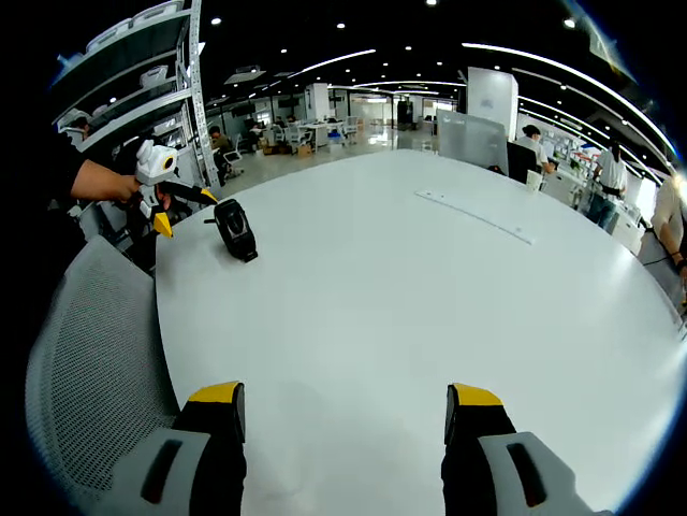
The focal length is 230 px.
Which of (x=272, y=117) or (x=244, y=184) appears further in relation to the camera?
(x=272, y=117)

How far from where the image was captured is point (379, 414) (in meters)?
0.16

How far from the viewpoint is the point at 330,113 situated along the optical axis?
4697mm

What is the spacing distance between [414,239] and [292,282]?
0.19 metres

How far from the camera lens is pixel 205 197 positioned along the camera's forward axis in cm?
40.8

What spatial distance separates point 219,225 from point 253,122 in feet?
19.73

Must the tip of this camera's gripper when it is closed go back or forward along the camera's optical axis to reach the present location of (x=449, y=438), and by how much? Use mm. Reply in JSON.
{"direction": "back", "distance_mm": 56}

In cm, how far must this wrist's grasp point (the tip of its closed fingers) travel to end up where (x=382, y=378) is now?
7.2

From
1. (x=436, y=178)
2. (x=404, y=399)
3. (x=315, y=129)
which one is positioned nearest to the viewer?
(x=404, y=399)

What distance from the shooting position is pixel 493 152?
907mm

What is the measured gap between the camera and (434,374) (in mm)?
182

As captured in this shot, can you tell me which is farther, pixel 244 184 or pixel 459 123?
pixel 244 184

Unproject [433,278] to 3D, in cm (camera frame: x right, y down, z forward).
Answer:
(11.0, 0.8, 27.3)

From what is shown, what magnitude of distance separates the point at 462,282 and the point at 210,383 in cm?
31.3

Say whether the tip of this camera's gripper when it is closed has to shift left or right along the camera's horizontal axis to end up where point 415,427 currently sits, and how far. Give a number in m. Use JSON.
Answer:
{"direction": "right", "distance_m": 0.052}

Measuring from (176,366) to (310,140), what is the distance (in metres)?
4.60

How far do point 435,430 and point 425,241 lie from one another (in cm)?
26.7

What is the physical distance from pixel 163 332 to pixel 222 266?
0.14m

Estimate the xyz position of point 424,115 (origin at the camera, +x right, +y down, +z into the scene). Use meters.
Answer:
(1.955, -3.923, 4.447)

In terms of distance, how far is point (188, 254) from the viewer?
363 mm

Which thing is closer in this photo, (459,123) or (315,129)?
(459,123)

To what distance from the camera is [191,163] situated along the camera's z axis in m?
1.01

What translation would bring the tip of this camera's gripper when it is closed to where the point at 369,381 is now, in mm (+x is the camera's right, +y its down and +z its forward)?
(17, 33, 58)

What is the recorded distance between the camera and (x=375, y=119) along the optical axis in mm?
4807

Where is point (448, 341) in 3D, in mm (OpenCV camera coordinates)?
(103, 69, 206)

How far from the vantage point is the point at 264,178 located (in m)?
2.96

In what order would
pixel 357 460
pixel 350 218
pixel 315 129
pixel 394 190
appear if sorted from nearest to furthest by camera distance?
pixel 357 460
pixel 350 218
pixel 394 190
pixel 315 129
